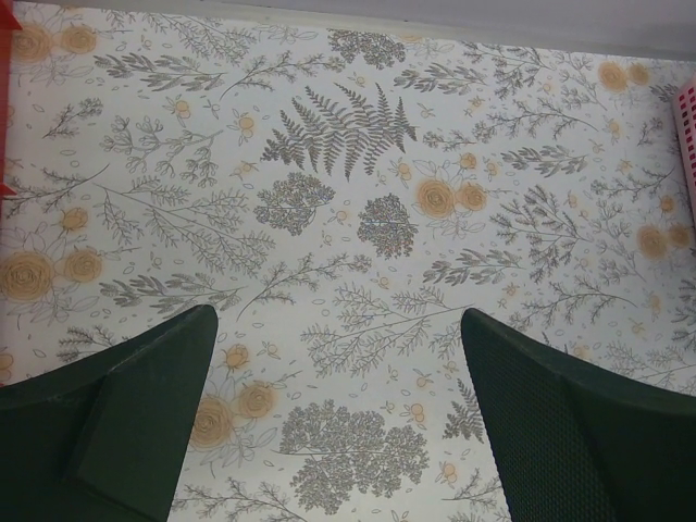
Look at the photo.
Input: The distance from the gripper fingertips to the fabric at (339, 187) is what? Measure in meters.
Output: 0.267 m.
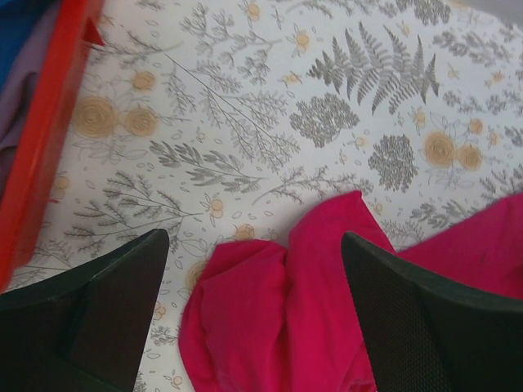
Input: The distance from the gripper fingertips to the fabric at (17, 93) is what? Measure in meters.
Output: 0.194 m.
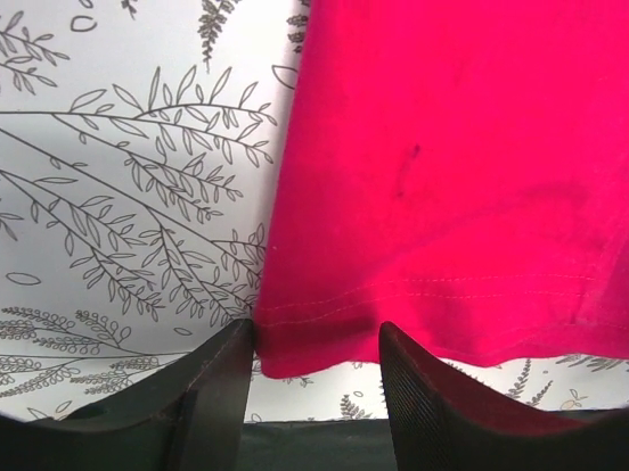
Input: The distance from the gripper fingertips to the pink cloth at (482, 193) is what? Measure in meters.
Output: 0.070 m.
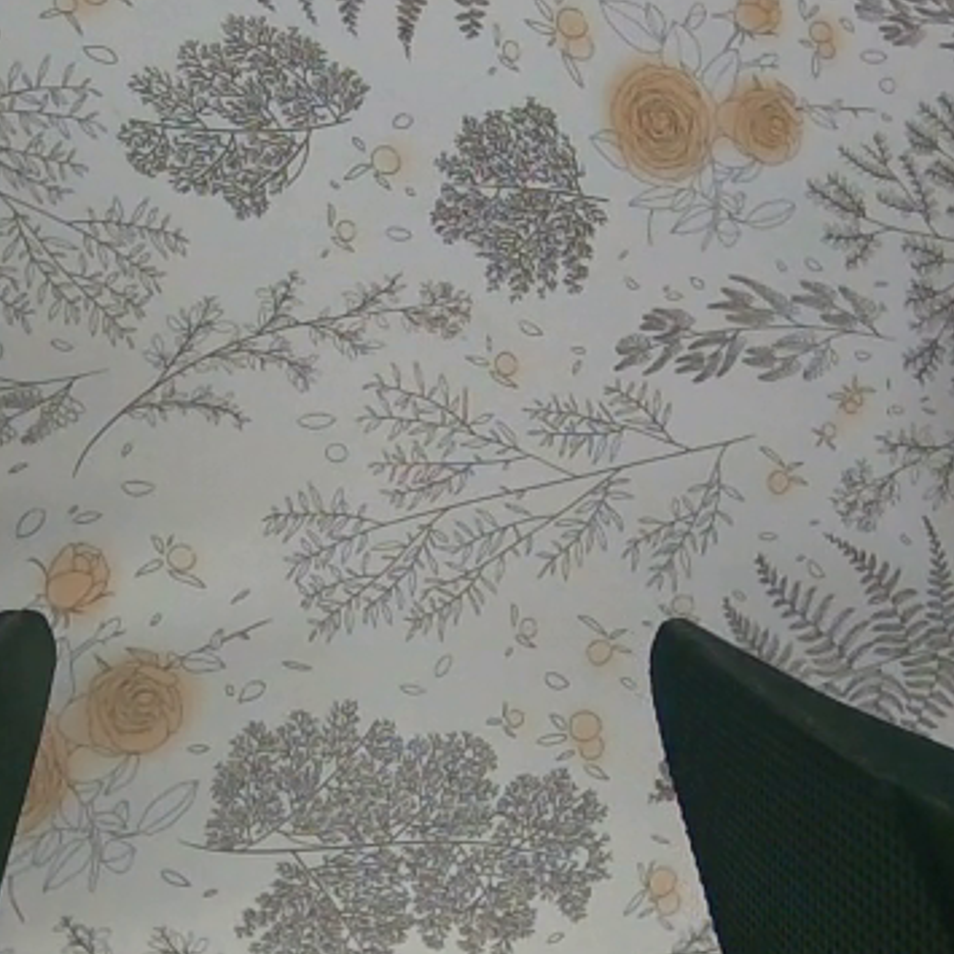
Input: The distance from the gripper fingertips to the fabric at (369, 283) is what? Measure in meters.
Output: 0.190 m.
